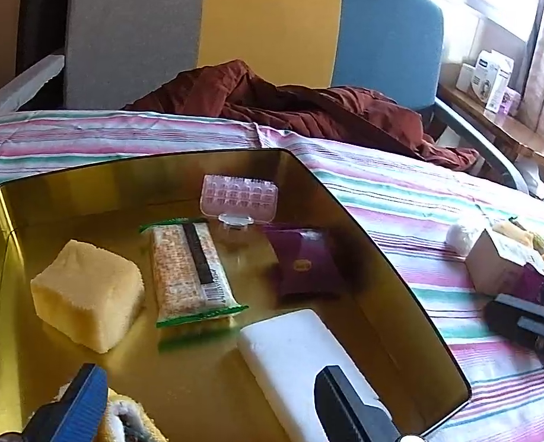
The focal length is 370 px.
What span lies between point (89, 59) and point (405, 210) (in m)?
0.893

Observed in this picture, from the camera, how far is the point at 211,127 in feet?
1.614

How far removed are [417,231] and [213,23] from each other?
782 millimetres

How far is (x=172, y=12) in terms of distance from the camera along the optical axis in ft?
2.758

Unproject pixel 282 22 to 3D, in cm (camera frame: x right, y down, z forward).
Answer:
(4.8, -54.7, 89.8)

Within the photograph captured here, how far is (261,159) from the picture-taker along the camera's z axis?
346mm

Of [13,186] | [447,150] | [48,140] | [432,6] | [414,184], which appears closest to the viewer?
[13,186]

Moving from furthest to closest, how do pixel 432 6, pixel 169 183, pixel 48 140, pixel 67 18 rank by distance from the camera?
pixel 432 6
pixel 67 18
pixel 48 140
pixel 169 183

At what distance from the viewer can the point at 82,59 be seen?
33.38 inches

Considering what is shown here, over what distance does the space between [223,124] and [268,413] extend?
15.95 inches

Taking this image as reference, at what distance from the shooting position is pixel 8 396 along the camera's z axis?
0.159 metres

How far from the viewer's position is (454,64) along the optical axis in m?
1.325

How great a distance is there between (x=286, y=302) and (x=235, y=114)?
419 millimetres

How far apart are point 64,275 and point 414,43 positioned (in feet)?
3.749

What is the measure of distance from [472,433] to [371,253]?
0.159 meters

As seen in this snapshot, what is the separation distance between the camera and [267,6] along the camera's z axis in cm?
87.5

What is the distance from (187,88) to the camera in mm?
596

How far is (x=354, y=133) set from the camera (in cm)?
63.0

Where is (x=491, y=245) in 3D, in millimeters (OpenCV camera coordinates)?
(238, 17, 341)

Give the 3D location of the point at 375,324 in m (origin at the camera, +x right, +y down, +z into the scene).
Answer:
(0.080, 0.075, 0.260)

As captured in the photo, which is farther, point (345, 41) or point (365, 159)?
point (345, 41)

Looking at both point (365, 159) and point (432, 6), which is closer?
point (365, 159)

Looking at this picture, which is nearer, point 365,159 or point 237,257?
point 237,257
